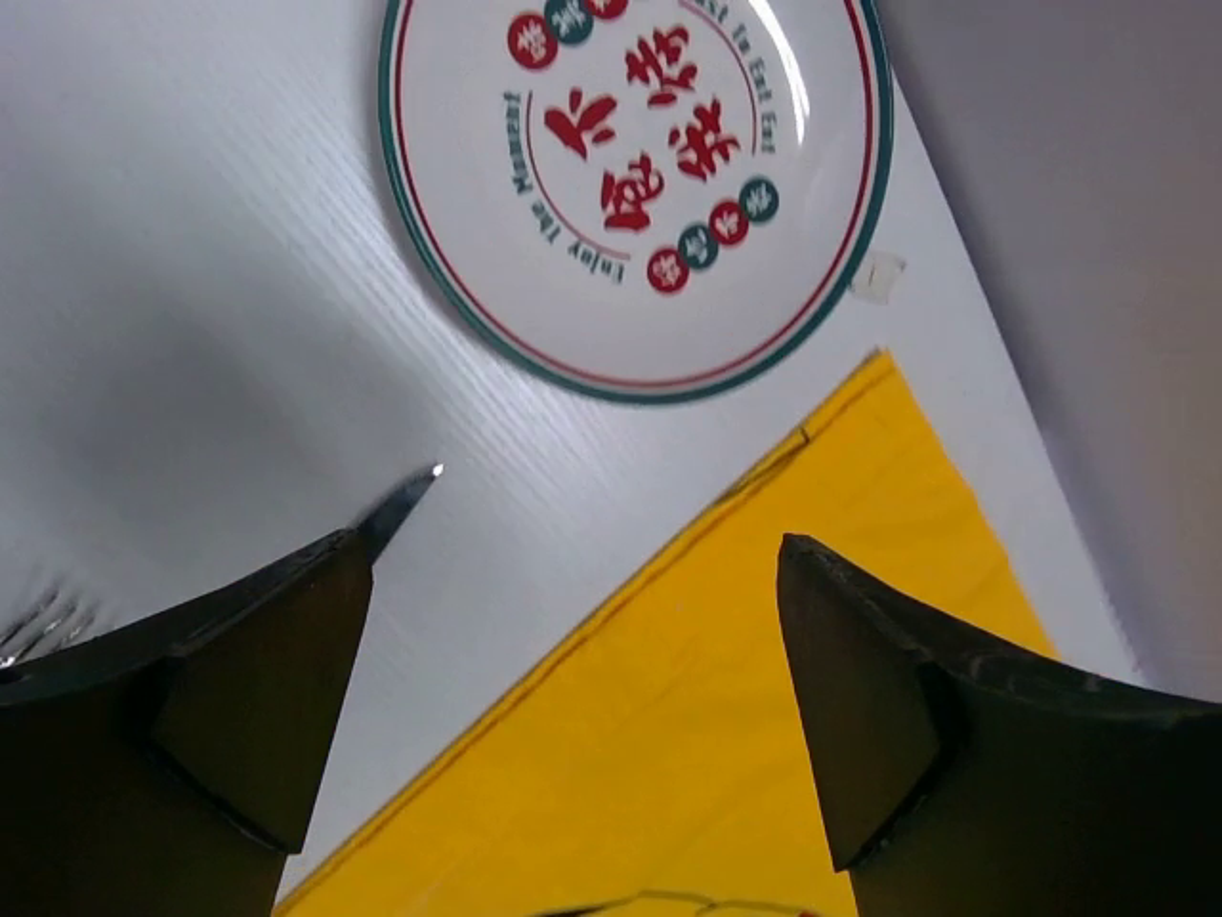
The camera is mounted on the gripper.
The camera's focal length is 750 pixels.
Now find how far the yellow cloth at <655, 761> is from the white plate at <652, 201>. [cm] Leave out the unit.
25.1
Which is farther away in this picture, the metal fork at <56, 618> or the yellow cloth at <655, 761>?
yellow cloth
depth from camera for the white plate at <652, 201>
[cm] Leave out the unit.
29.3
